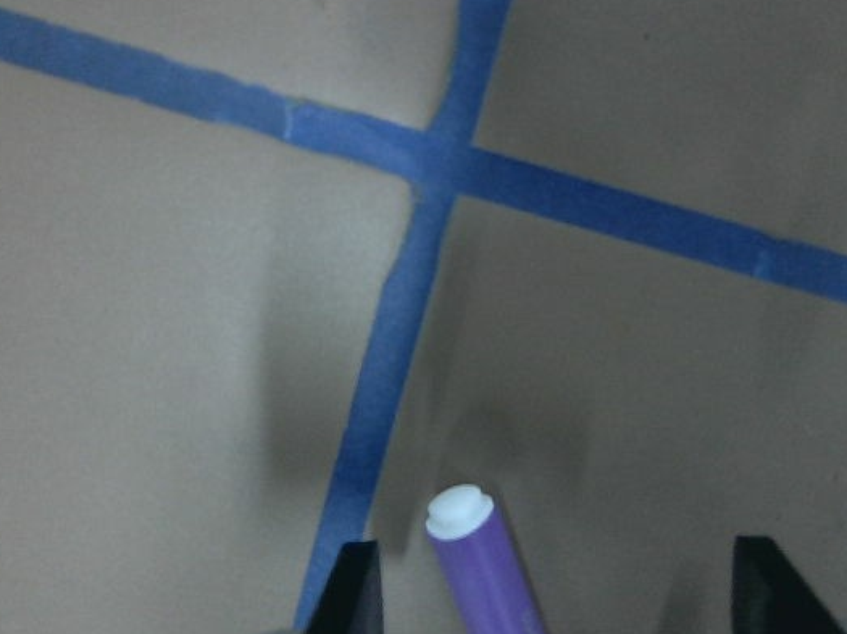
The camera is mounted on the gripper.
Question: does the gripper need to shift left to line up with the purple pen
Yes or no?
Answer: Yes

